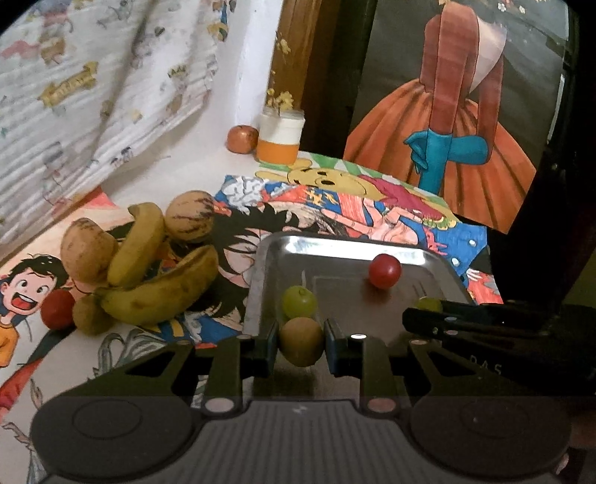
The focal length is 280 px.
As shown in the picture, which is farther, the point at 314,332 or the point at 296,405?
the point at 314,332

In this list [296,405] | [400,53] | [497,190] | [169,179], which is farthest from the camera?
[497,190]

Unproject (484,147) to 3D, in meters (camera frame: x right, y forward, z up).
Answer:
(0.521, 0.609, 0.312)

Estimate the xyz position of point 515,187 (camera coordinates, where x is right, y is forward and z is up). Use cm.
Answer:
(65.4, 63.2, 21.3)

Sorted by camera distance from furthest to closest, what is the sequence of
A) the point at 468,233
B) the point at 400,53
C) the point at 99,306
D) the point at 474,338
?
the point at 400,53
the point at 468,233
the point at 99,306
the point at 474,338

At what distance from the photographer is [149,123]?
28.4 cm

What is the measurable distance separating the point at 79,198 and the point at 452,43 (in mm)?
860

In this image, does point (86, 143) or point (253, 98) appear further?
point (253, 98)

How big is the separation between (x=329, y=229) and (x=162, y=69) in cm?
30.1

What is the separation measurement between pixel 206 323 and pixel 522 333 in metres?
0.20

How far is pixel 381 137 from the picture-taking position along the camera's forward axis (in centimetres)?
69.3

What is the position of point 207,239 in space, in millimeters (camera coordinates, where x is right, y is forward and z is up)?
(-92, 262, 18)

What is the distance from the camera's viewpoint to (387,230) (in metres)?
0.32

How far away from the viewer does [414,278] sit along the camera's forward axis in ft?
0.86

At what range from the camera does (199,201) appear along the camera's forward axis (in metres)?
0.23

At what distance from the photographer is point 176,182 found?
36.5 cm

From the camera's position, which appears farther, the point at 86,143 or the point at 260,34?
the point at 260,34

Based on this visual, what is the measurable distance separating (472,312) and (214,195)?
0.32m

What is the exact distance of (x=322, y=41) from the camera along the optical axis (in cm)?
48.6

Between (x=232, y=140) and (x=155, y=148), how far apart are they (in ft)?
0.61

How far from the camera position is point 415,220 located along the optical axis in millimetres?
328

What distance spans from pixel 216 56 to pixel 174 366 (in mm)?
465

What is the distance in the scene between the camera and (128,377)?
0.204 ft
